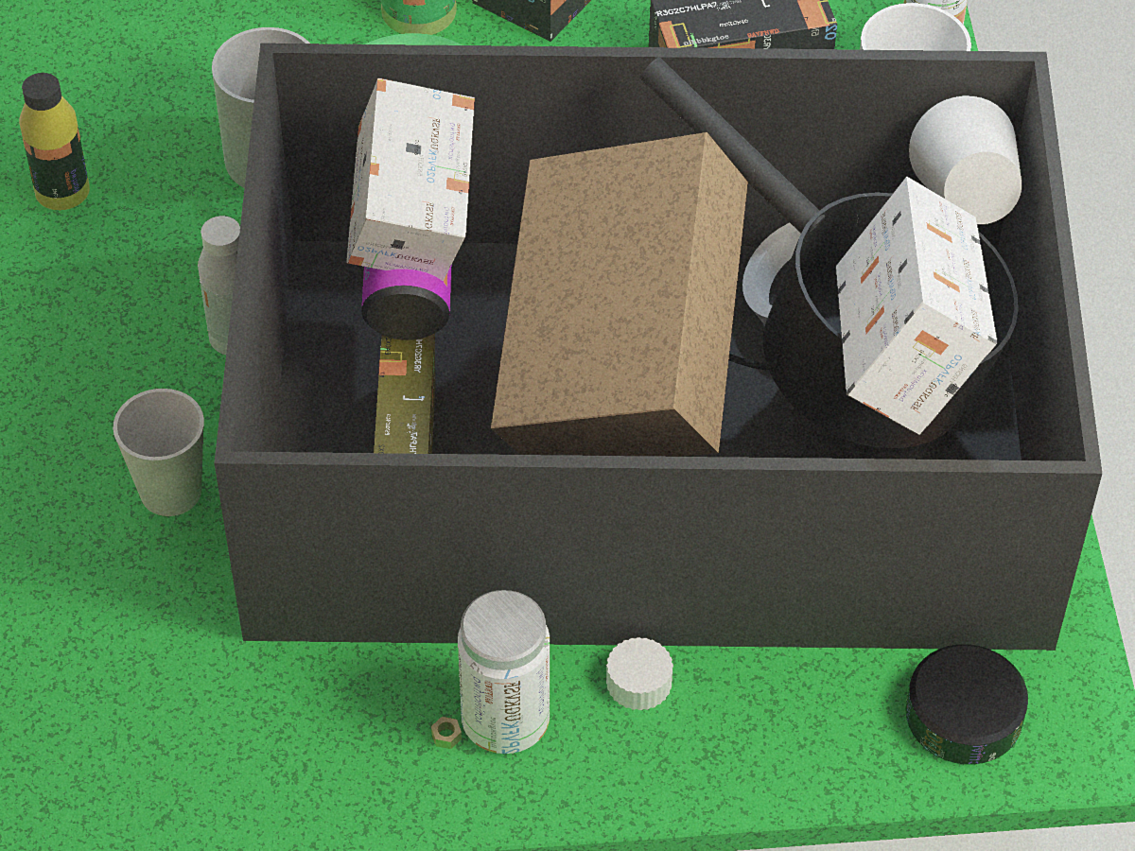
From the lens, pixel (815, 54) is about 6.9 ft away.
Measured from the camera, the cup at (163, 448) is 7.0 ft away.
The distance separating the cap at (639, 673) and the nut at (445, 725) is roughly 0.5 ft.
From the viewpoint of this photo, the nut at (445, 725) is 6.5 ft away.
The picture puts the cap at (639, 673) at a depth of 6.6 ft.
